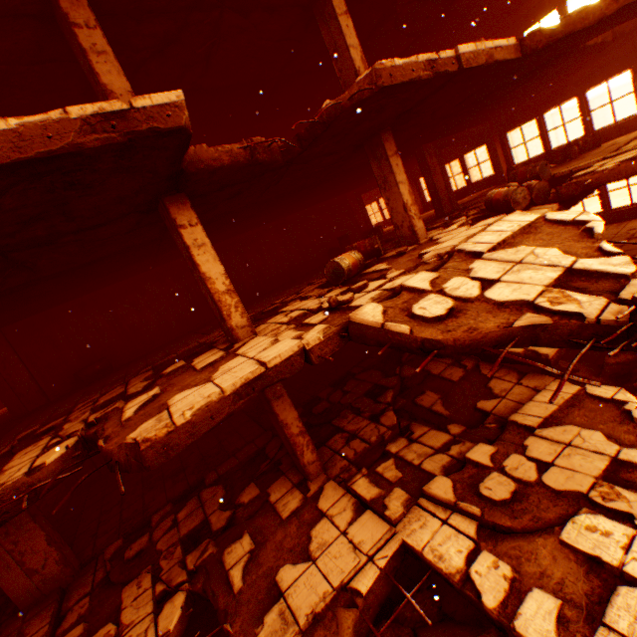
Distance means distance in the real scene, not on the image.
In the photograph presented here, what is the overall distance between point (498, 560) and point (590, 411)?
3.63 metres

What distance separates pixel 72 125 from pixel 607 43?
13.0m

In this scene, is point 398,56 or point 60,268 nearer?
point 60,268

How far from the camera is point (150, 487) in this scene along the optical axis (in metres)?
8.64

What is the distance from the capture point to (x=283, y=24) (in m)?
7.14

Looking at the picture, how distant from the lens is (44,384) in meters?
10.3

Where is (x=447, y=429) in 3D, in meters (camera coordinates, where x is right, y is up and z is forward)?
(2.60, -2.24, 6.42)

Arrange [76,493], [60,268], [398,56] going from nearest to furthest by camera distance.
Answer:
[60,268] → [76,493] → [398,56]

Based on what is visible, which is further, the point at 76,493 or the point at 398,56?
the point at 398,56

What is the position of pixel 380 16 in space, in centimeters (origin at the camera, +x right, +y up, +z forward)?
(167, 809, 853)

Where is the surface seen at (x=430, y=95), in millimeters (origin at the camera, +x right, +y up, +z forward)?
(2175, 4341, 6188)

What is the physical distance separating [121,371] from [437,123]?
11831 millimetres

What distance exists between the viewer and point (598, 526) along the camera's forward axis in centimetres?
360

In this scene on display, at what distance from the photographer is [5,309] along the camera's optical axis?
24.6 feet

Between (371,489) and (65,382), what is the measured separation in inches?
419

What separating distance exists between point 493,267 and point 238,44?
7.40m

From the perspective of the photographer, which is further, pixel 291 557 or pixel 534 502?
pixel 291 557

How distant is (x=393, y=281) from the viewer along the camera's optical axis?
5117 mm

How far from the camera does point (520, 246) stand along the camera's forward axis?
4852mm

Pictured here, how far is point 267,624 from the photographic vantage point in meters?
4.10

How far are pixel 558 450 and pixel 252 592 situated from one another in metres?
5.09

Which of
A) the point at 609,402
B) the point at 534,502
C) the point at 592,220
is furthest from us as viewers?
the point at 609,402

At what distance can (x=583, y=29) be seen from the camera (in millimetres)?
5949
